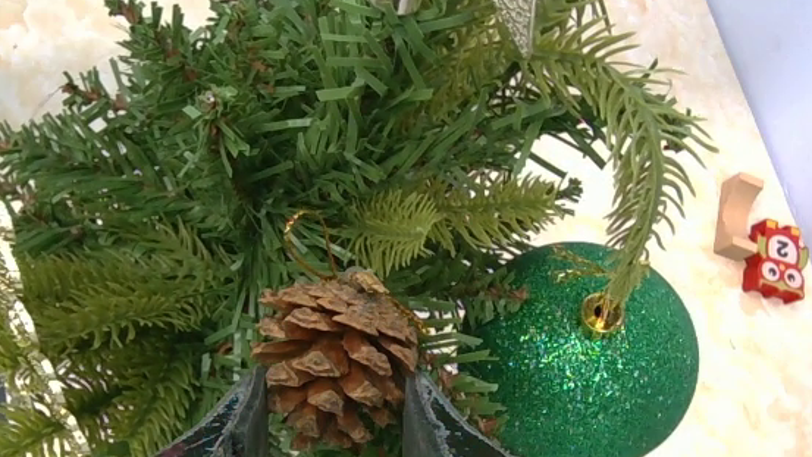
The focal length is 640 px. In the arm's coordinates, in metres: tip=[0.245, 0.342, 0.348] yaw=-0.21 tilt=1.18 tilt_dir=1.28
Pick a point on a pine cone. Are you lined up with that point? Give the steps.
Pine cone: at (339, 354)
Where the gripper would land if lowered straight down: (338, 387)
Error right in the picture ≈ -0.004 m
Error up in the picture ≈ 0.003 m
Picture right, in the arm's axes = (cos(yaw), sin(yaw)) = (cos(-0.21), sin(-0.21)) = (0.978, -0.208)
Picture up, in the arm's axes = (-sin(yaw), cos(yaw)) = (0.208, 0.978)
Move = error right × picture right + error up × picture up = -0.004 × (0.978, -0.208) + 0.003 × (0.208, 0.978) = (-0.003, 0.004) m
Target = tip + move = (0.245, 0.342) + (-0.003, 0.004) = (0.242, 0.346) m
Distance to move = √((-0.003)² + 0.004²) = 0.005 m
Lined up (within 0.02 m)? 0.005 < 0.02, so yes
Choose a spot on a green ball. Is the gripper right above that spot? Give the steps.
Green ball: at (595, 394)
Where the gripper would land if lowered straight down: (338, 387)
Error right in the picture ≈ 0.079 m
Error up in the picture ≈ 0.004 m
Picture right, in the arm's axes = (cos(yaw), sin(yaw)) = (cos(-0.21), sin(-0.21)) = (0.978, -0.208)
Picture up, in the arm's axes = (-sin(yaw), cos(yaw)) = (0.208, 0.978)
Move = error right × picture right + error up × picture up = 0.079 × (0.978, -0.208) + 0.004 × (0.208, 0.978) = (0.078, -0.013) m
Target = tip + move = (0.245, 0.342) + (0.078, -0.013) = (0.323, 0.329) m
Distance to move = √(0.078² + (-0.013)²) = 0.079 m
Lined up (within 0.02 m)? 0.079 ≥ 0.02, so no
